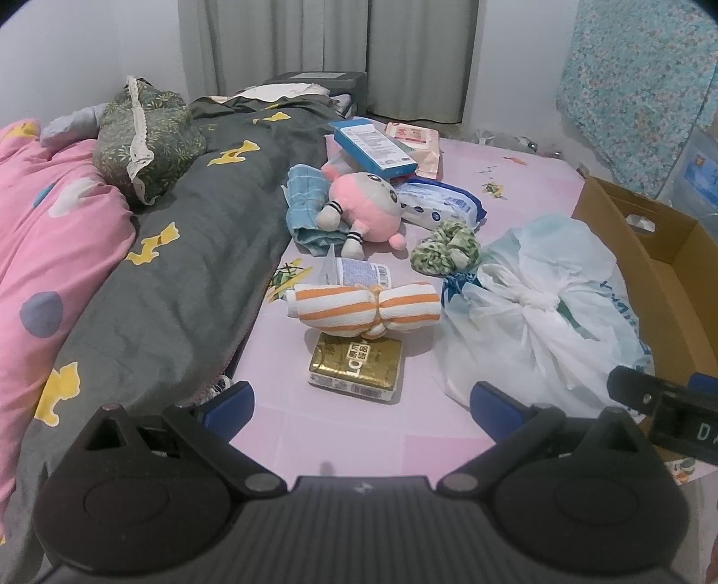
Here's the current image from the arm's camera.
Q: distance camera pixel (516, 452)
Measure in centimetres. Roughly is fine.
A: 7 centimetres
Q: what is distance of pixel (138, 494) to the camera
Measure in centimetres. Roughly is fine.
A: 5 centimetres
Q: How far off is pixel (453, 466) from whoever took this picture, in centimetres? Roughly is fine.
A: 24 centimetres
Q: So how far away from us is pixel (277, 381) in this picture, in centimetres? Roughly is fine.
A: 28 centimetres
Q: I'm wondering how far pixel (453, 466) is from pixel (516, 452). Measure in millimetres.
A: 194 millimetres
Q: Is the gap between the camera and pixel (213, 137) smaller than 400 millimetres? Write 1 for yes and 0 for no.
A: 0
